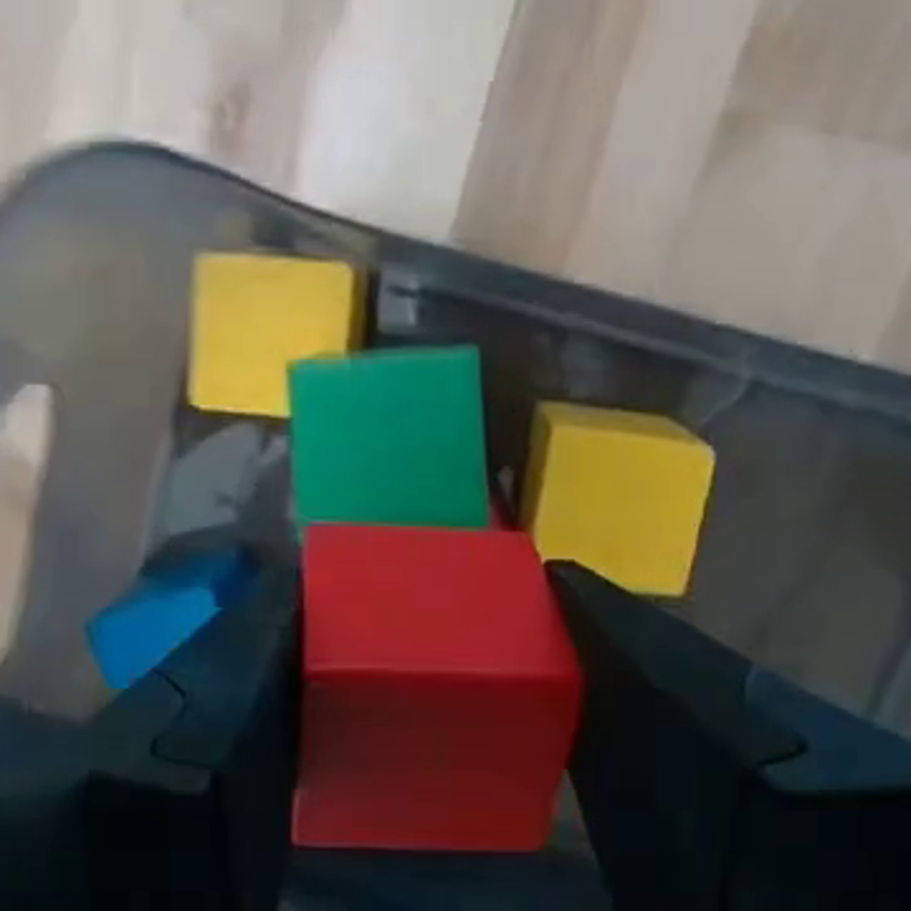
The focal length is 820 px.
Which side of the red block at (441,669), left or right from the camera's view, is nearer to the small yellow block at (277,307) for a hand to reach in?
left
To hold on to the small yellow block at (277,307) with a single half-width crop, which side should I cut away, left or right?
right
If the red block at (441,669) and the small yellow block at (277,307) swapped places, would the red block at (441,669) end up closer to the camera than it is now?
no
